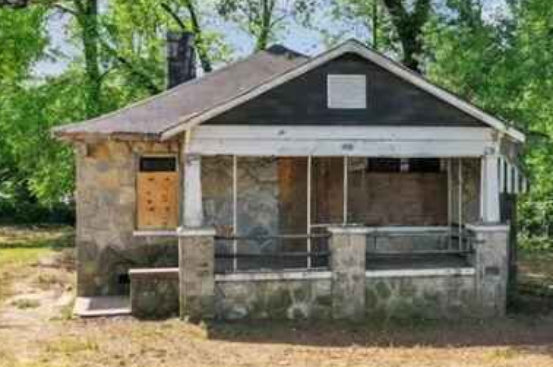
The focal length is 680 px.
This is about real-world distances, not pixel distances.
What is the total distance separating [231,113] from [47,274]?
7.29 m

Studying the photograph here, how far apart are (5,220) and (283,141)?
19935 mm

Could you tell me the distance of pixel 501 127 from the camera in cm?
1175

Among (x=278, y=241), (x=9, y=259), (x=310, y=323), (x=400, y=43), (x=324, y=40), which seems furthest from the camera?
(x=324, y=40)

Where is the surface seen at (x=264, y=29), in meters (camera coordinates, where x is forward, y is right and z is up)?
(27.18, -0.47, 6.11)

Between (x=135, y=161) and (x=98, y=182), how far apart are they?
787 millimetres

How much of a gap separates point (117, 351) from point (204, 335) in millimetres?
1424

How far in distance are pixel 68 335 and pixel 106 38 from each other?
1670 cm

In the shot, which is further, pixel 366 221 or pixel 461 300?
pixel 366 221

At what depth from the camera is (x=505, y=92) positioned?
13640 millimetres

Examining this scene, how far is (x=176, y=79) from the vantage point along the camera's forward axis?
18.4 m

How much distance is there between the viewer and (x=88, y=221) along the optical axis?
1351 centimetres

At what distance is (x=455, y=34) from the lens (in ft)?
54.8

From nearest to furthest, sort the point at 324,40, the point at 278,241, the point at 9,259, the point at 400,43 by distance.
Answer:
the point at 278,241
the point at 9,259
the point at 400,43
the point at 324,40

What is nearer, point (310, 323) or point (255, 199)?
point (310, 323)

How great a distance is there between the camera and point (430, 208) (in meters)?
14.8

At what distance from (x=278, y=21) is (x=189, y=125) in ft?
56.7

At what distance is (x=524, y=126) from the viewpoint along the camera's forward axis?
18.1 metres

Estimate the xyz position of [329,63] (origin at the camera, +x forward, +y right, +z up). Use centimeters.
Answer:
(1214, 96, 214)

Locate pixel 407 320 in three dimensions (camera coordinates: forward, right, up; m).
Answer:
(11.31, 2.19, -2.29)

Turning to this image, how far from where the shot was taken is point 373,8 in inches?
1002

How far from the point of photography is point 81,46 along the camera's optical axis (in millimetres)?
26021

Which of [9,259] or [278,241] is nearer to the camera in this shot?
[278,241]
